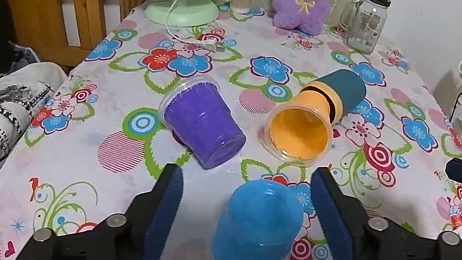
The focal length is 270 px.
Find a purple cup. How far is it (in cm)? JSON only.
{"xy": [205, 123], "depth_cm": 25.8}
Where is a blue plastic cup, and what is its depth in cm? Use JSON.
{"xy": [257, 229], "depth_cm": 15.7}
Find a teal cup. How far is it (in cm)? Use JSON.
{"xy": [346, 91], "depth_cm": 34.8}
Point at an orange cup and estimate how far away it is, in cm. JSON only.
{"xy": [300, 127], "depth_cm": 32.1}
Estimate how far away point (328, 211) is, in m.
0.09
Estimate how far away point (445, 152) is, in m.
0.35
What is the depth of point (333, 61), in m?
0.52
